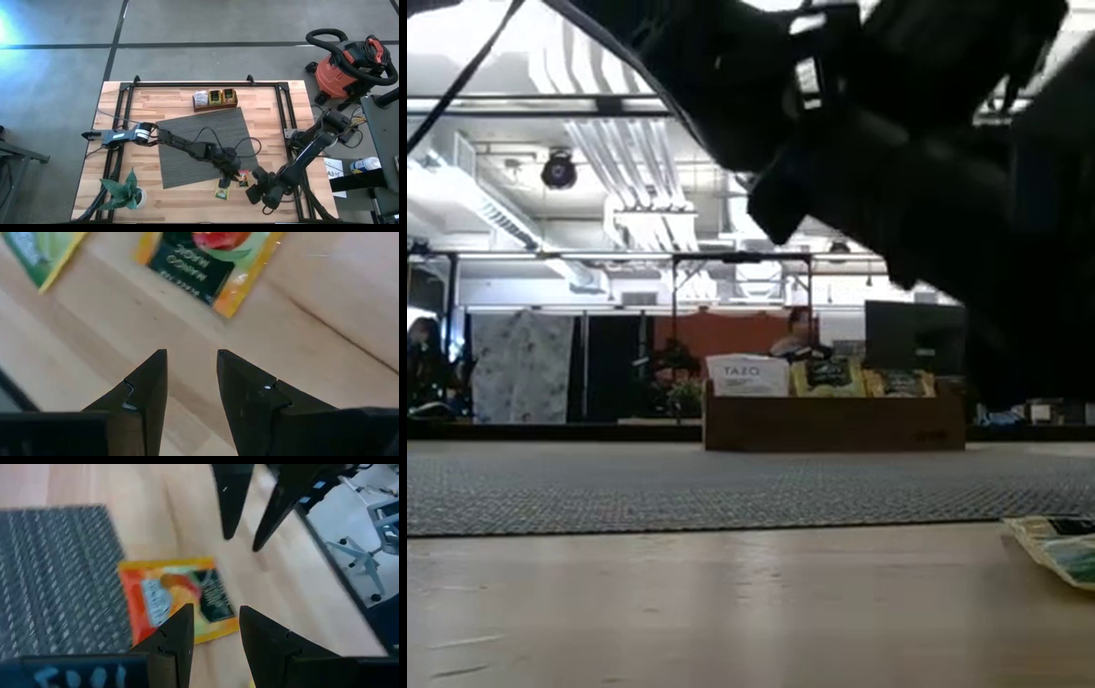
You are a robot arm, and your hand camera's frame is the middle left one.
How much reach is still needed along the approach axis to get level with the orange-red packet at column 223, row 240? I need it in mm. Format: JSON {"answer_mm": 27}
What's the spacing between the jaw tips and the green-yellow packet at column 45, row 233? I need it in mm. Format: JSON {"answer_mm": 133}
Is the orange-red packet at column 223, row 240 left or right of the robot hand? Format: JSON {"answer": "right"}
